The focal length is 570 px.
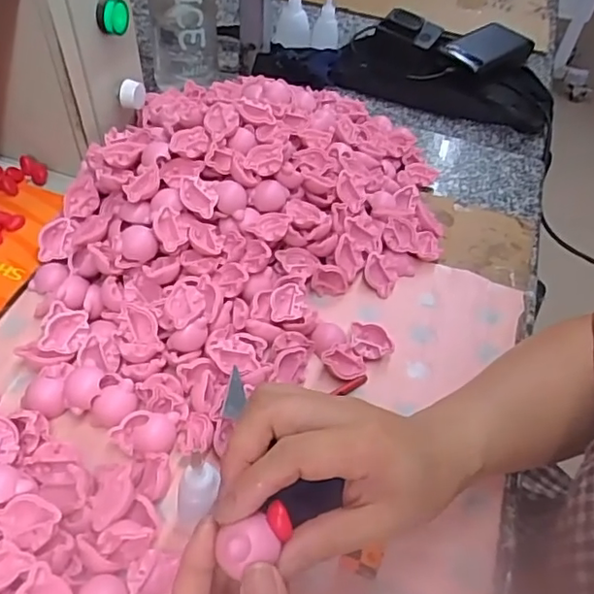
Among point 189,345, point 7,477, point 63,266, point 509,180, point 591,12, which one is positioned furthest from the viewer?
point 591,12

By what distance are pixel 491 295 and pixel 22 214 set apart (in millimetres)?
410

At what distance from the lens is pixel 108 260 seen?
0.425 meters

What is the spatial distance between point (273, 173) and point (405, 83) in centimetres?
30.2

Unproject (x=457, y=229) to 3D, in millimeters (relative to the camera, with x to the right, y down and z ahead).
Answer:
(152, -64, 538)

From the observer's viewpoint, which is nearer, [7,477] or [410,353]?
[7,477]

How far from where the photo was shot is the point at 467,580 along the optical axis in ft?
1.126

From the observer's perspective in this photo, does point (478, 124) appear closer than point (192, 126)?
No

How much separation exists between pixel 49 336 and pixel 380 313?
25.4 cm

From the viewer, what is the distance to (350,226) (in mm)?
480

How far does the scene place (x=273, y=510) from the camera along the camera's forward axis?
0.249 m

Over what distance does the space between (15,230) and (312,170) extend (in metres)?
0.259

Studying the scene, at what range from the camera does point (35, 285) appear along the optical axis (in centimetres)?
45.1

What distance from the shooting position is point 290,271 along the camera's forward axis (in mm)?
461

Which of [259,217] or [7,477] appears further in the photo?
[259,217]

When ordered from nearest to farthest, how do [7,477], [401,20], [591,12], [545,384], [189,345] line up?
[7,477] → [545,384] → [189,345] → [401,20] → [591,12]

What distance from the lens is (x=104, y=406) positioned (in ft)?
1.230

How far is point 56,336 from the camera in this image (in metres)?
0.407

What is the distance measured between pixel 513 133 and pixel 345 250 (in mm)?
310

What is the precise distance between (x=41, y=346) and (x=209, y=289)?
12.4 centimetres

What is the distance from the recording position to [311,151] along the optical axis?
51.4 cm

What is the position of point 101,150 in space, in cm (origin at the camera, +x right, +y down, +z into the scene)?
(-16.0, -11.9, 46.3)

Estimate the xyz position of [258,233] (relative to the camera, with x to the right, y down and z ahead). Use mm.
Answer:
(-31, -51, 452)
